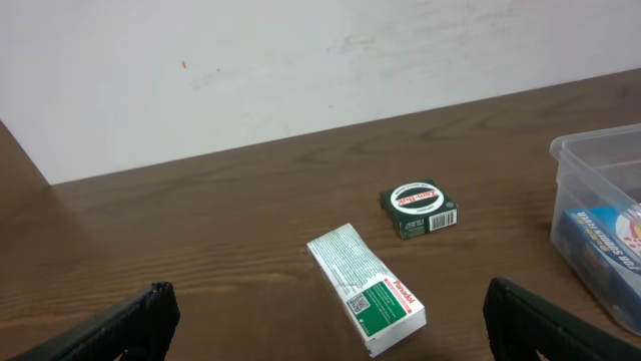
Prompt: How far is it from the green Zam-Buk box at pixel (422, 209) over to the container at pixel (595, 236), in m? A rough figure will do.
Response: It's about 0.14 m.

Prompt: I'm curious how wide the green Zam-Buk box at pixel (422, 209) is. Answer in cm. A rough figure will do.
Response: 6 cm or so.

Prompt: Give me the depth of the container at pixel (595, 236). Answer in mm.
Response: 241 mm or so.

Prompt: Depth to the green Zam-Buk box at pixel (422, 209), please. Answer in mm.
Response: The depth is 335 mm.

